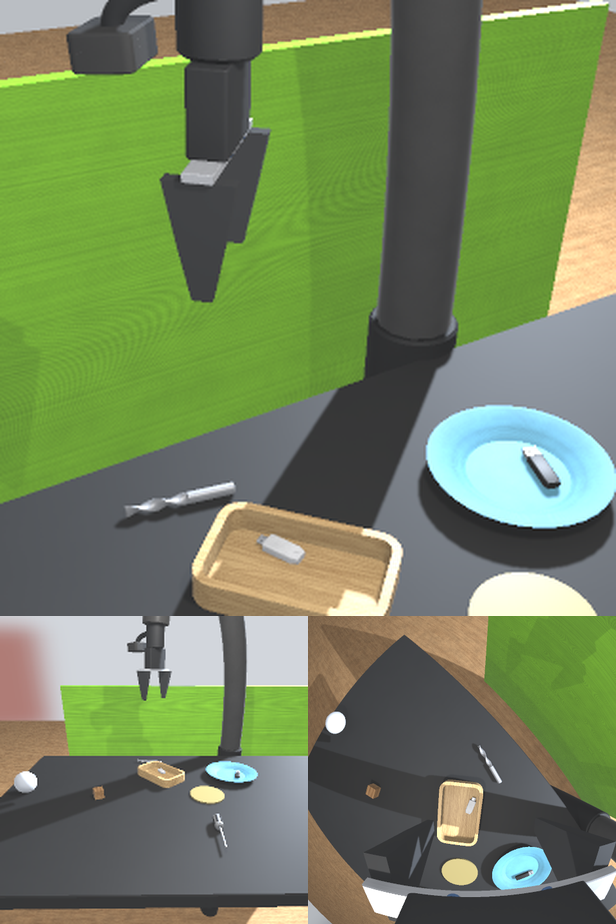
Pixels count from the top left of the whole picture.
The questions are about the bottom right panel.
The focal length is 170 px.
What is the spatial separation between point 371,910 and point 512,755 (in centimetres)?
267.3

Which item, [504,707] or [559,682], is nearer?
[559,682]

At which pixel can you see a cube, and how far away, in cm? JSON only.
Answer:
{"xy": [373, 790], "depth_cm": 35.5}

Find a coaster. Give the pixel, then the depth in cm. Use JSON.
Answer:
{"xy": [459, 871], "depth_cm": 37.8}

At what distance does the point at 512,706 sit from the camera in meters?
1.104

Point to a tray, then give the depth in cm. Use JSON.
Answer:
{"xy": [456, 813], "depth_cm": 36.3}

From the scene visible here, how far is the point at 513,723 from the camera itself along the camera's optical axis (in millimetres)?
1173

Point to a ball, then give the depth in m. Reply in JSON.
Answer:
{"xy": [335, 722], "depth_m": 0.325}

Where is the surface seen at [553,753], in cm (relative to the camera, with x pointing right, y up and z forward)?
(64.1, 11.6, 108.7)

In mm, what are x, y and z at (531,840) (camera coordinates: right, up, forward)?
(162, -167, 357)

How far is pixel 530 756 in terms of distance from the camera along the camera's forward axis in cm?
118.5

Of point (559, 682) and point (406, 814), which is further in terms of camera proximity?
point (559, 682)

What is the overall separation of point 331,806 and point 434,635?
4.808 ft

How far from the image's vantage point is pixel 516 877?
36.0 cm

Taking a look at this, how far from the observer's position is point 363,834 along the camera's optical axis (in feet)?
1.313

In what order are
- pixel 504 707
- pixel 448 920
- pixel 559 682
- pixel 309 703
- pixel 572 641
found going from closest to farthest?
pixel 448 920 → pixel 572 641 → pixel 559 682 → pixel 504 707 → pixel 309 703

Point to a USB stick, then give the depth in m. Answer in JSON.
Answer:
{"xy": [524, 874], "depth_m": 0.356}

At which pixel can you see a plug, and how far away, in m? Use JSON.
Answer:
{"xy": [470, 805], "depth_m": 0.350}

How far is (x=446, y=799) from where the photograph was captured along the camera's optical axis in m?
0.362

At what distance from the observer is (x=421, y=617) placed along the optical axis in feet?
3.720

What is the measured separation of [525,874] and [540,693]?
2.341 feet

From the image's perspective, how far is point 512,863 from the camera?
36.3 centimetres

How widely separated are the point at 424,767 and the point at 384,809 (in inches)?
5.88
